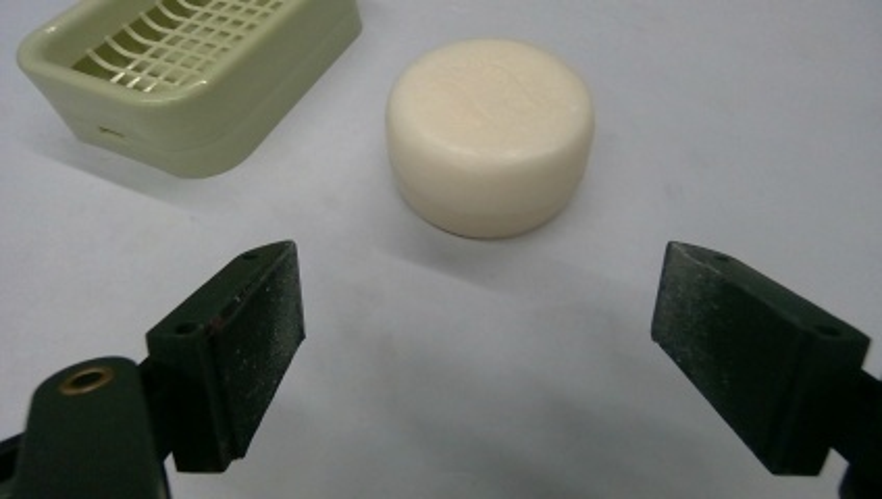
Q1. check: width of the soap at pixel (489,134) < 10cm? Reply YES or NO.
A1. YES

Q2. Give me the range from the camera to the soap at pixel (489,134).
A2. 0.126m.

